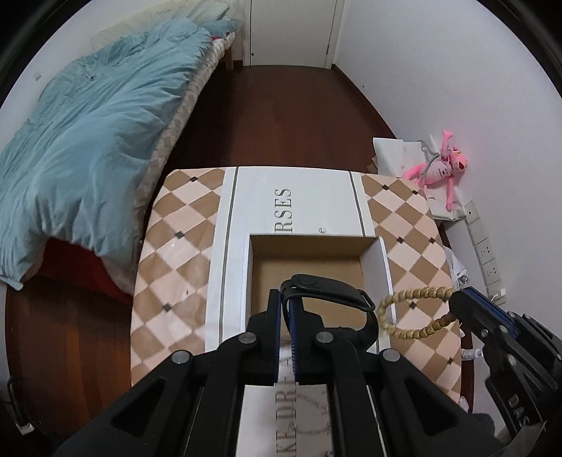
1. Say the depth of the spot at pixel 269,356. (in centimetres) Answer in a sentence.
The spot at pixel 269,356 is at a depth of 7.2 centimetres.
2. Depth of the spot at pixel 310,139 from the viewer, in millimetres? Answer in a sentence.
In camera coordinates, the spot at pixel 310,139 has a depth of 1139 millimetres.
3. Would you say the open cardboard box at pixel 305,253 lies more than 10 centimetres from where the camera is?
yes
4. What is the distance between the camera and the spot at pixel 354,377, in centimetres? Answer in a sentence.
From the lens, the spot at pixel 354,377 is about 5.5 centimetres away.
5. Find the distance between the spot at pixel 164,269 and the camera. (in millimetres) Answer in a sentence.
The distance between the lens and the spot at pixel 164,269 is 302 millimetres.
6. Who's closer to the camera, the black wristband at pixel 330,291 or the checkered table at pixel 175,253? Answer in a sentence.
Between the black wristband at pixel 330,291 and the checkered table at pixel 175,253, the lens is nearest to the black wristband.
